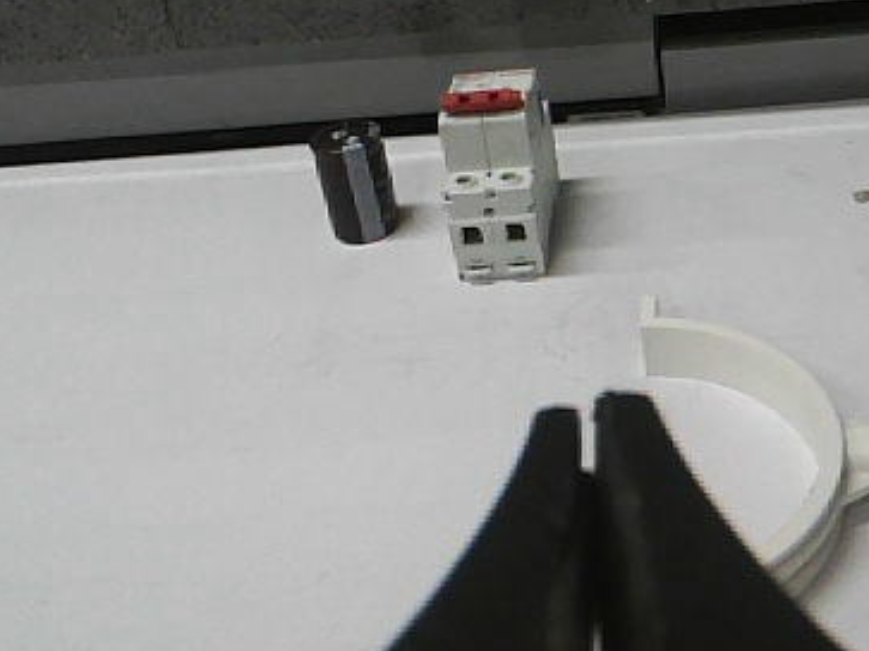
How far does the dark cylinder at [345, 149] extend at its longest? 52 millimeters.
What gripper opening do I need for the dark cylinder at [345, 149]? 28 millimeters.
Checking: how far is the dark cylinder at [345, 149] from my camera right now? 487 millimeters.
